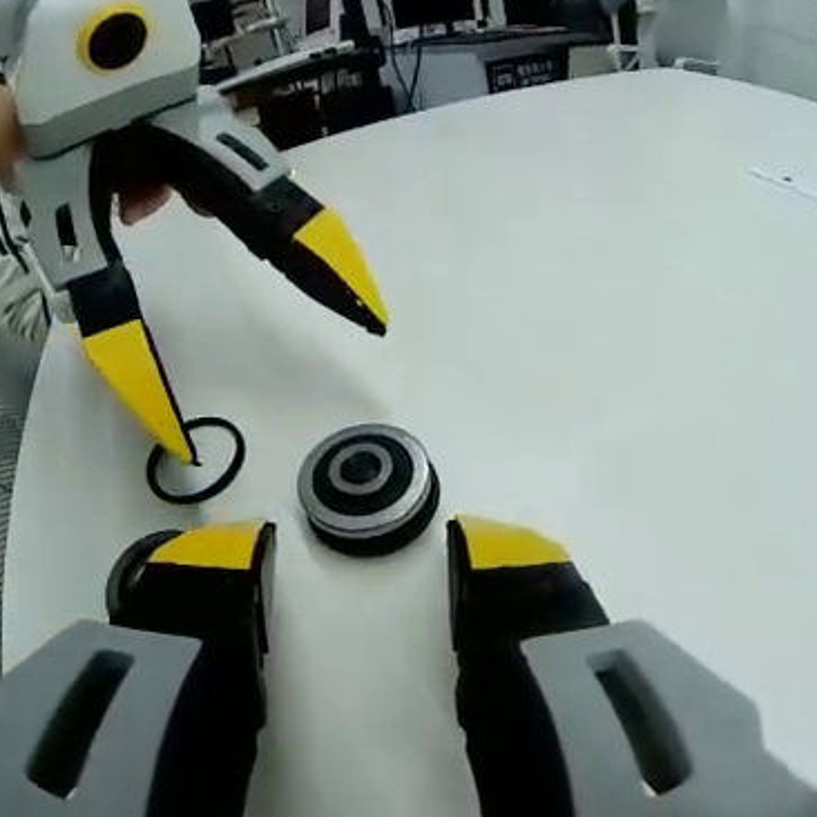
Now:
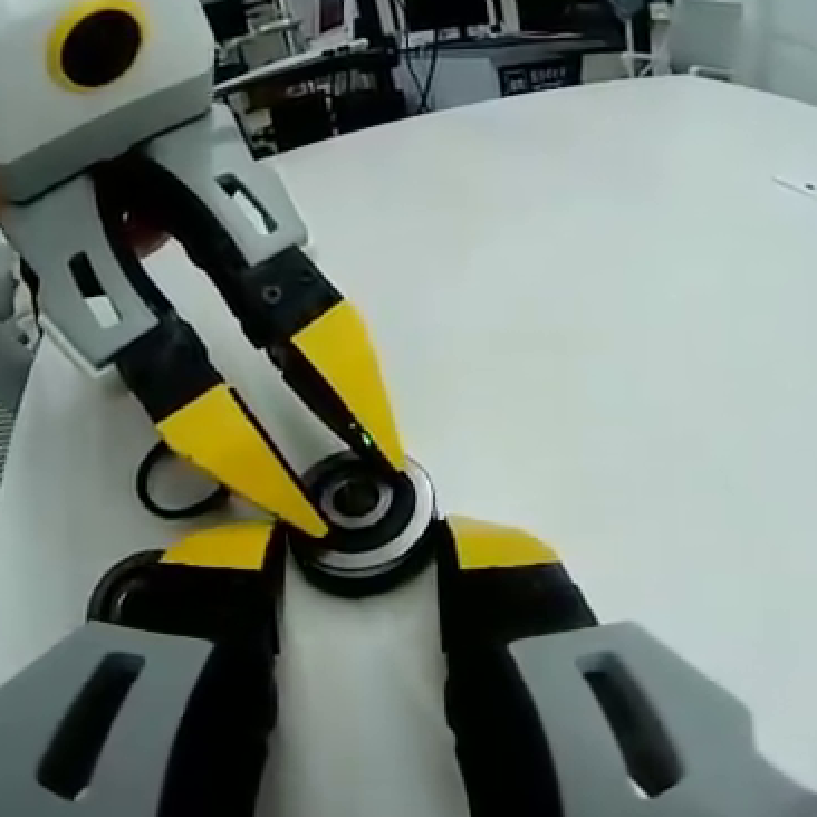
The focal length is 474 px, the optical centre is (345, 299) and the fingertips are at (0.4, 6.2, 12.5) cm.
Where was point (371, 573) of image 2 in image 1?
[373, 534]
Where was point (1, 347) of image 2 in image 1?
[7, 343]
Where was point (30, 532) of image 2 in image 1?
[45, 521]
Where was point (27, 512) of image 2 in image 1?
[42, 502]
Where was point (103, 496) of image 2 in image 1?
[114, 482]
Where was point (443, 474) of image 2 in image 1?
[447, 470]
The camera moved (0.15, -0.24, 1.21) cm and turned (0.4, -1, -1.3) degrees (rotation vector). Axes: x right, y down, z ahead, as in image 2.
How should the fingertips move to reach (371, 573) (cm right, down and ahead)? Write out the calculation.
In image 1: (373, 534)
Lens distortion: too large to triangulate
Estimated depth ≈ 10.5 cm
Right of the camera ≈ 0.7 cm
Down from the camera ≈ 6.9 cm
From the fingertips = (right, down, depth) - fingertips = (0.7, 6.9, 10.5) - (0.4, 6.2, 12.5) = (0.3, 0.7, -2.0) cm
Between the fingers? yes
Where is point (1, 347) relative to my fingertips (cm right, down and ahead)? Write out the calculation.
In image 1: (7, 343)
Lens distortion: too large to triangulate
Estimated depth ≈ 25.5 cm
Right of the camera ≈ -23.1 cm
Down from the camera ≈ 3.2 cm
From the fingertips = (right, down, depth) - fingertips = (-23.1, 3.2, 25.5) - (0.4, 6.2, 12.5) = (-23.5, -3.0, 13.0) cm
Between the fingers? no
